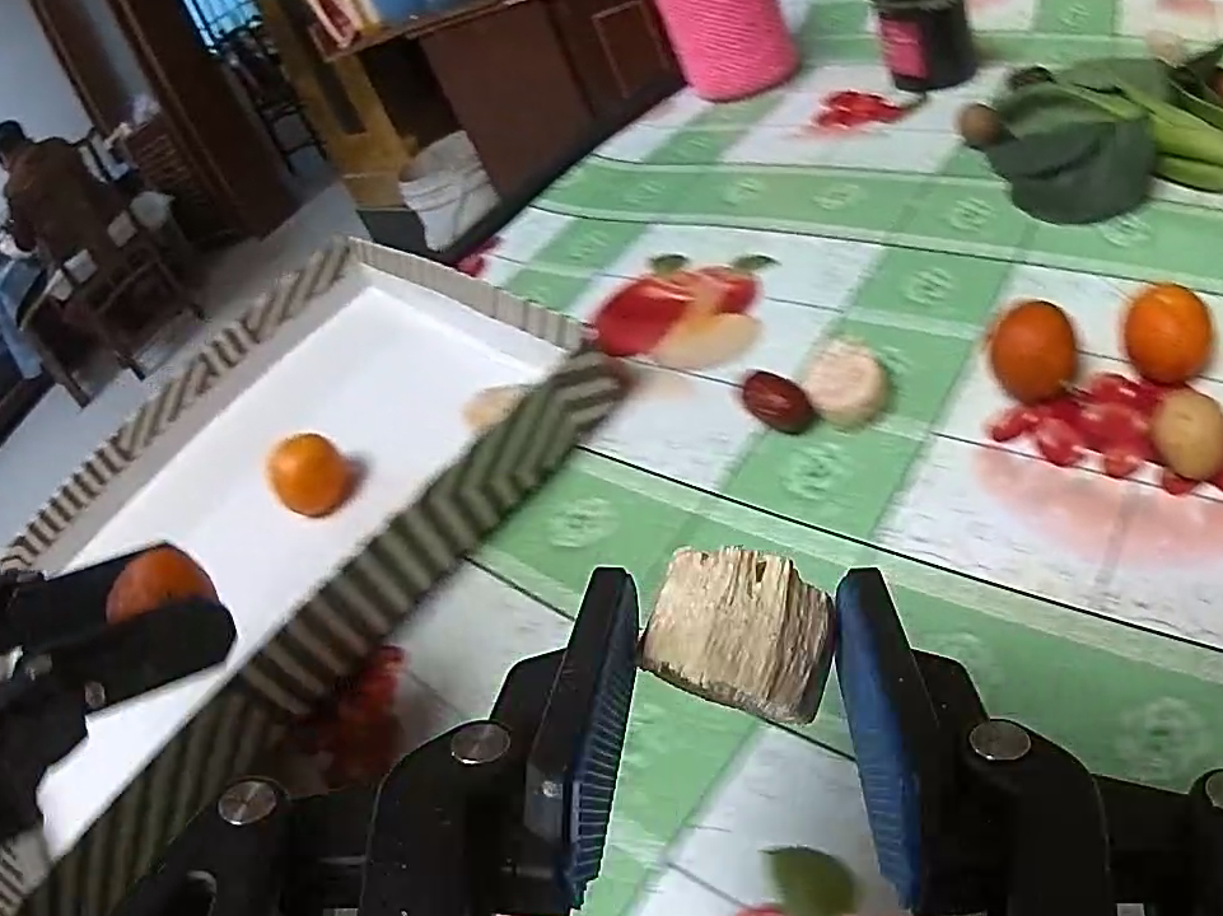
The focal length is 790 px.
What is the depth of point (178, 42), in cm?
269.0
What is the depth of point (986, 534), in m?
0.214
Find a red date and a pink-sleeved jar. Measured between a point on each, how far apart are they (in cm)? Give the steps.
Red date: at (776, 398), depth ≈ 26.1 cm
Pink-sleeved jar: at (715, 1), depth ≈ 45.3 cm
Offset in the image plane ≈ 25.2 cm
Depth offset = 45.3 - 26.1 = 19.2 cm
Distance = √(offset in the image plane² + depth offset²) = √(25.2² + 19.2²) = 31.7 cm
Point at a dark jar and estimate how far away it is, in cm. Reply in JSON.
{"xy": [925, 33], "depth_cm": 40.9}
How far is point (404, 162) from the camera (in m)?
2.034
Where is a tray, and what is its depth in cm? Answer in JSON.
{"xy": [411, 368], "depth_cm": 35.6}
